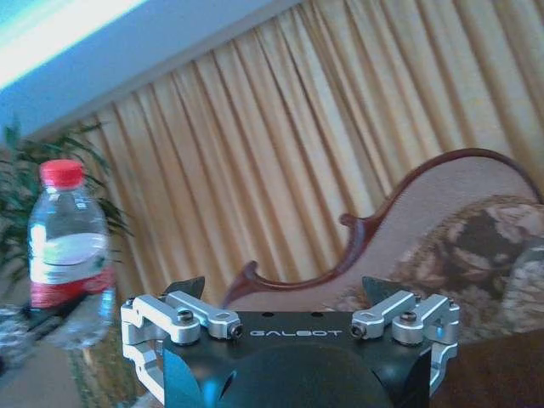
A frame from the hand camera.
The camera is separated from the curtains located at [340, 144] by 210 centimeters.
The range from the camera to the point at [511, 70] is 190 centimeters.
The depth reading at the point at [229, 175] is 235 centimeters.
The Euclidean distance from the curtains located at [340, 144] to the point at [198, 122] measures 102 centimeters.
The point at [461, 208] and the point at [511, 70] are 120 centimeters apart.
